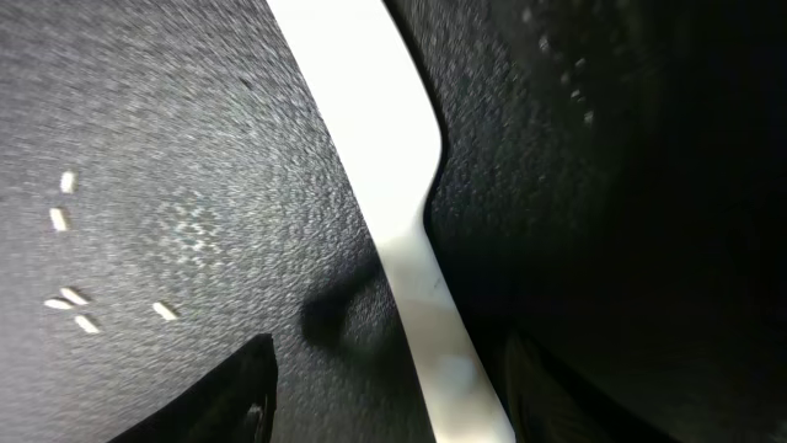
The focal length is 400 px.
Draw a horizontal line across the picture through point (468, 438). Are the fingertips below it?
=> no
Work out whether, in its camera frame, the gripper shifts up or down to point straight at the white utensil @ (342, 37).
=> up
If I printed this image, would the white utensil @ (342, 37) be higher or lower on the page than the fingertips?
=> higher
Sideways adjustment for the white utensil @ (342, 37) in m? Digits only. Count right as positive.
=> -0.010
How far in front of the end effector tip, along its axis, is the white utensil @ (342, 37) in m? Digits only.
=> 0.018
